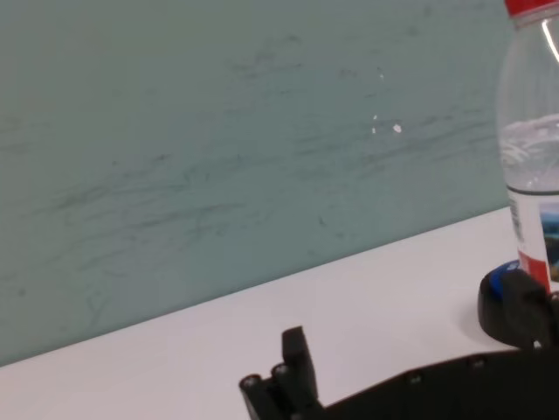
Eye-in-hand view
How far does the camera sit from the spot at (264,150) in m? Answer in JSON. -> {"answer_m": 0.544}
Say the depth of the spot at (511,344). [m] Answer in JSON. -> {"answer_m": 0.356}
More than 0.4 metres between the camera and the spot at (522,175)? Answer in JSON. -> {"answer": false}
